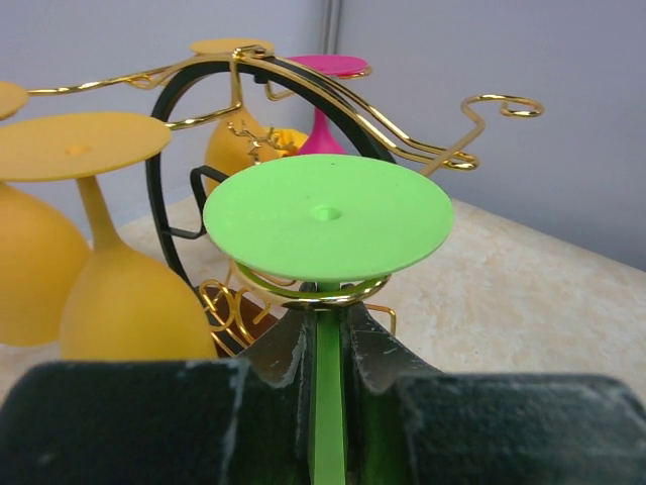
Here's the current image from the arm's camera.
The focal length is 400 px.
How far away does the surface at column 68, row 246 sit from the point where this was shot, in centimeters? 27.2 cm
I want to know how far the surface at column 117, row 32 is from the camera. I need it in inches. 18.9 in
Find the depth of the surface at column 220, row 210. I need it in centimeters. 11.3 cm
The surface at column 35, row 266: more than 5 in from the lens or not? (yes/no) yes
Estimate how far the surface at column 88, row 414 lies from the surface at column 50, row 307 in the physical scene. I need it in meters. 0.298 m
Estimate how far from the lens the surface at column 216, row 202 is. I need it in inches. 4.6 in
